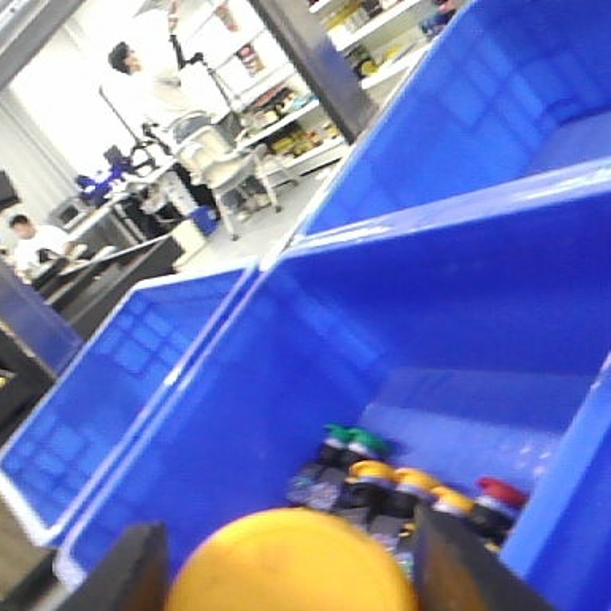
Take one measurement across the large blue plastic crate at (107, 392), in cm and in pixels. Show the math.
Actual span ≈ 31.2 cm
Opposite edges: (15, 512), (194, 277)
Span in pixels = √((194 − 15)² + (512 − 277)²) = 295 px
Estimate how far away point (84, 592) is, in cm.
9.2
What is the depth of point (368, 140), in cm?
72.9
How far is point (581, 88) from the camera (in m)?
0.745
